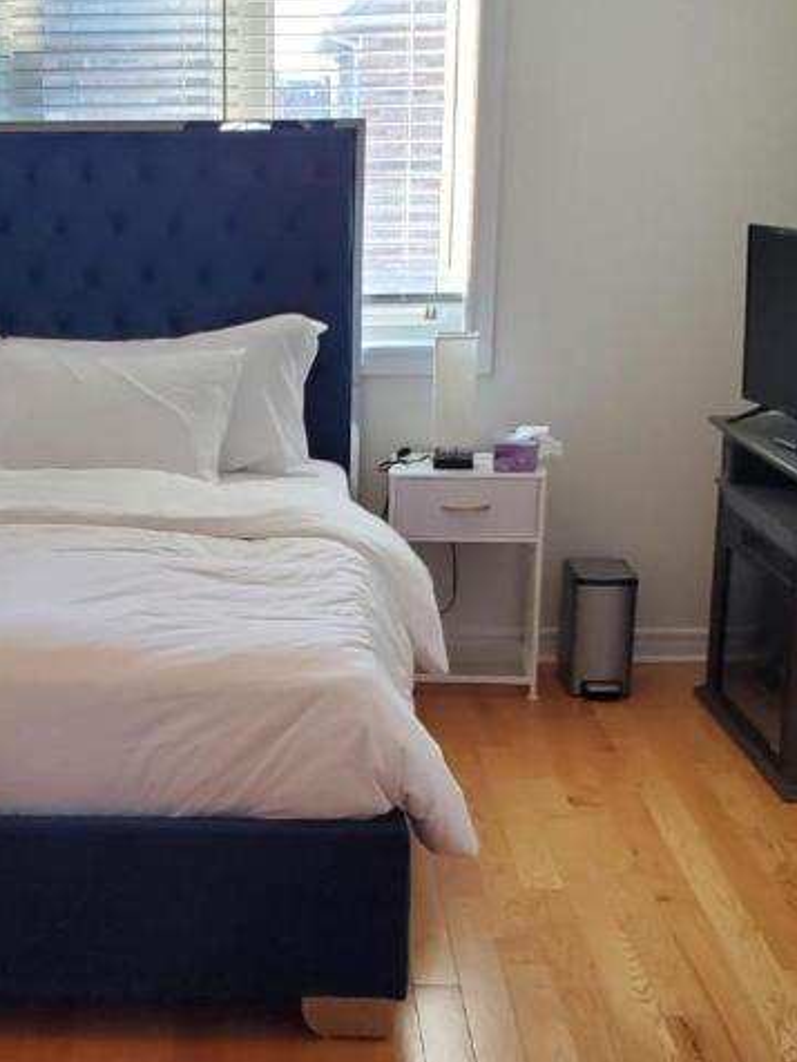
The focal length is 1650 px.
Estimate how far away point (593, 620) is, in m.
4.430
